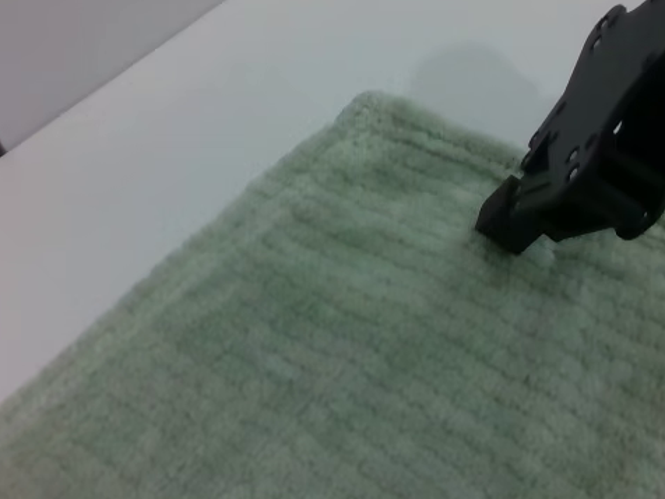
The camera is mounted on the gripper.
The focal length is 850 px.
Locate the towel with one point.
column 306, row 400
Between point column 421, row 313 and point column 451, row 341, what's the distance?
Approximately 1.5 centimeters
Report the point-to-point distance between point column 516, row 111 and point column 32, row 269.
Approximately 20.4 centimeters
